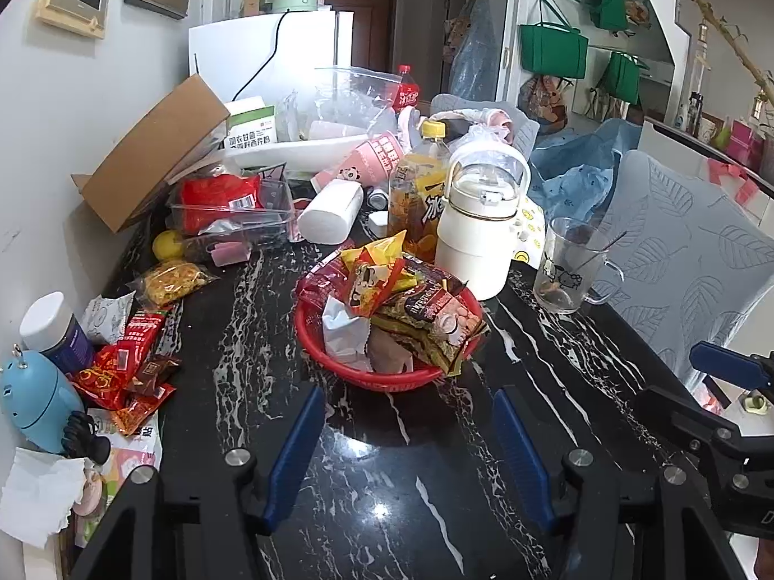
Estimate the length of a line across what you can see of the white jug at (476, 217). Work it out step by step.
Real span ~ 8.1 cm
Edges: (444, 210), (512, 226)
Apparent span = sqrt((512 - 444)**2 + (226 - 210)**2) = 70 px
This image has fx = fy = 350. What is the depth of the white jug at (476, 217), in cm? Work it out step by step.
Distance = focal length * real span / apparent span = 350 * 8.1 / 70 = 40.5 cm
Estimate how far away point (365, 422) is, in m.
0.29
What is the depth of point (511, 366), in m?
0.36
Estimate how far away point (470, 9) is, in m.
1.69
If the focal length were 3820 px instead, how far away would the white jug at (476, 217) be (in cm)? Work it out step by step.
Distance = focal length * real span / apparent span = 3820 * 8.1 / 70 = 442.0 cm
